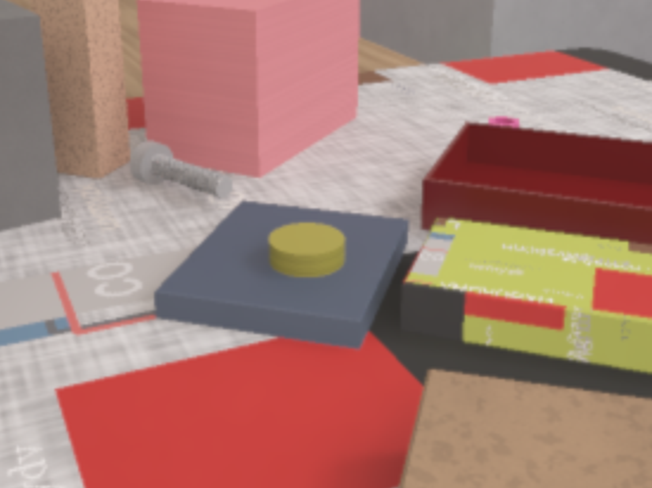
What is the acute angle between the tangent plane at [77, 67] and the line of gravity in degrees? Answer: 0°
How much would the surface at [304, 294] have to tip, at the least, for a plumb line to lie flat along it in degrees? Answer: 90°
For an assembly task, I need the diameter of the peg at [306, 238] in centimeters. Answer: 2.1 centimetres
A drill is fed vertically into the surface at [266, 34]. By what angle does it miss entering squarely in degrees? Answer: 90°
